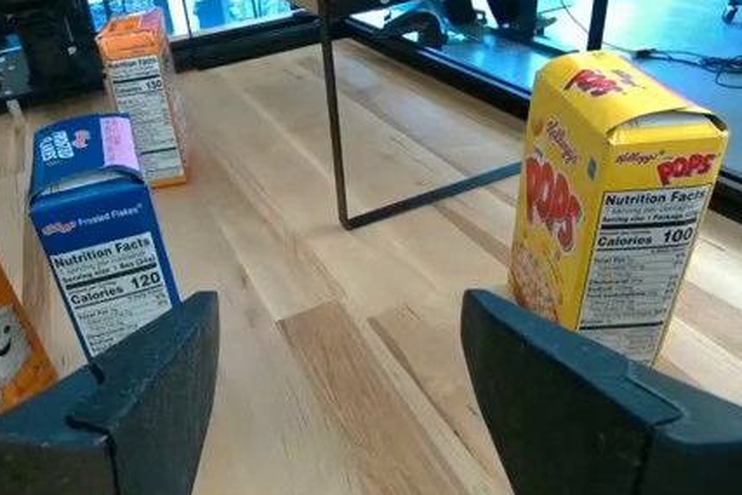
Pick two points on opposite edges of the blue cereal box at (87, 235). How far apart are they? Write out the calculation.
Actual span ≈ 4.0 cm
Edge pixels: (44, 248), (156, 216)
Span in the image = √((156 - 44)² + (248 - 216)²) = 116 px
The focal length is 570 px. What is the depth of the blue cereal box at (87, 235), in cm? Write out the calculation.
Depth = focal length · actual span / span in the image = 570 · 4.0 / 116 = 19.7 cm
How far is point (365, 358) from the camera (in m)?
0.280
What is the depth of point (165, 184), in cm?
45.2
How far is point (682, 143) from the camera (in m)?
0.186
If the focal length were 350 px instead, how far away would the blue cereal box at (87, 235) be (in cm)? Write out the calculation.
Depth = focal length · actual span / span in the image = 350 · 4.0 / 116 = 12.1 cm
